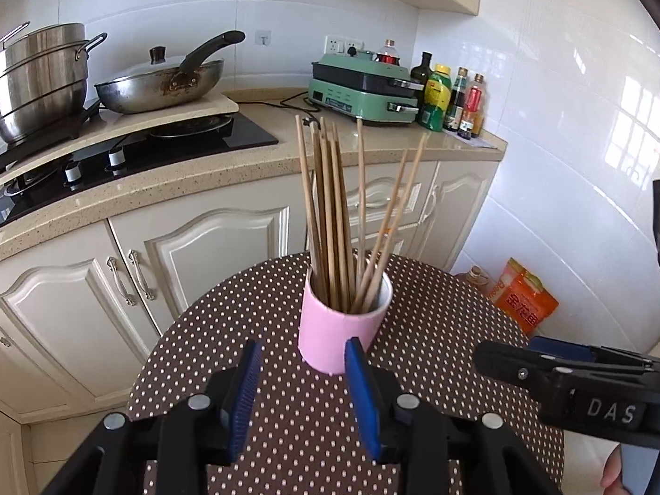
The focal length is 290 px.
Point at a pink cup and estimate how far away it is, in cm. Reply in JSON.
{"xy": [325, 329], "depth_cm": 25.3}
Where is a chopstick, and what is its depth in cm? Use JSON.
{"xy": [315, 249], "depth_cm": 26.2}
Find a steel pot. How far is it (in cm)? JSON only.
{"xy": [161, 84], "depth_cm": 41.8}
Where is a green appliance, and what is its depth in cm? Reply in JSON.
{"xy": [356, 86], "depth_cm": 64.2}
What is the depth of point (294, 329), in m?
0.346
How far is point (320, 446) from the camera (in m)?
0.247
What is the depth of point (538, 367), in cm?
12.8
